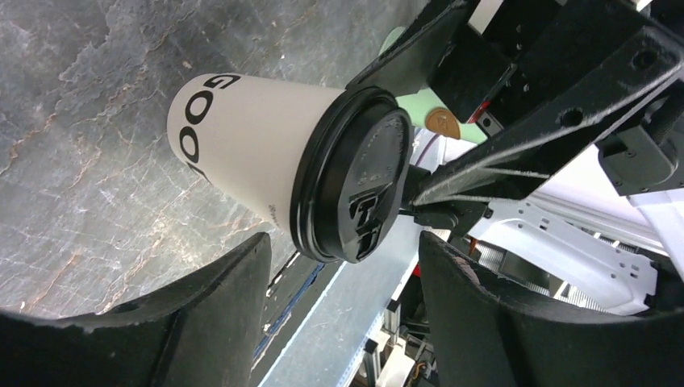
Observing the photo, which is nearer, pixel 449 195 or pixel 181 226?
pixel 449 195

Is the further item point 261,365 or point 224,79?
point 261,365

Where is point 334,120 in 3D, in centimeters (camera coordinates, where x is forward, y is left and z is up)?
(14.0, 0.5, 3.0)

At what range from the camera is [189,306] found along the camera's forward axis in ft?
0.242

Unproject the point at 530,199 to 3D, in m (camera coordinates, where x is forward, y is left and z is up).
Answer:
(0.751, -0.396, -0.011)

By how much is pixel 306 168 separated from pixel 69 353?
0.340 ft

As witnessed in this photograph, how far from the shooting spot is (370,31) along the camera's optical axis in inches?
13.58

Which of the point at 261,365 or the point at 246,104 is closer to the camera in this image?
the point at 246,104

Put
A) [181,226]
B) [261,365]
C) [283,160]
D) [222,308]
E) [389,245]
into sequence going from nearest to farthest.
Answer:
[222,308] → [283,160] → [181,226] → [261,365] → [389,245]

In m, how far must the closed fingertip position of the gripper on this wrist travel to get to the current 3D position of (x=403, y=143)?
0.062

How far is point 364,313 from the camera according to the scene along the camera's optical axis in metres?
0.693

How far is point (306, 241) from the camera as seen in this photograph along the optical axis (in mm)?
155

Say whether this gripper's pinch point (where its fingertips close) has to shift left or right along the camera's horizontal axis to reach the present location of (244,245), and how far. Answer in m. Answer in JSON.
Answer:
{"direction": "left", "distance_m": 0.035}

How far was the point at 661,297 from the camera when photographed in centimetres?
36.9

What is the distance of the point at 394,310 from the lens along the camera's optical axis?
85.0 centimetres

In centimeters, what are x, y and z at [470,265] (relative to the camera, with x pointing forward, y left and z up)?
(10.3, -3.6, -2.1)

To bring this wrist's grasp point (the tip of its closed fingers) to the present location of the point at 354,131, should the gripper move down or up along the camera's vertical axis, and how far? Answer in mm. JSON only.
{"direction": "up", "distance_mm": 44}

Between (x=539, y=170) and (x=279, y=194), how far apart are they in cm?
14.1

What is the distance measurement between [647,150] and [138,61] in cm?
30.8

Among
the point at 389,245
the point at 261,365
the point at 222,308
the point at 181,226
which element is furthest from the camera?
the point at 389,245

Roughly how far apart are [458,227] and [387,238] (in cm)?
23.2

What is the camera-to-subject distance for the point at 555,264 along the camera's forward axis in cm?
39.7

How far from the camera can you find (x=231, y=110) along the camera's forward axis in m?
0.169

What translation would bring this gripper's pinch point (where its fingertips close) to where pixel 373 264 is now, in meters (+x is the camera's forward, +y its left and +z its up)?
(0.475, -0.049, -0.106)

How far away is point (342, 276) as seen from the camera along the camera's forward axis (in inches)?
20.04

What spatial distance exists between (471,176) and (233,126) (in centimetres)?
12.1

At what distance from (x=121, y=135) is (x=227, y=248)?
126 millimetres
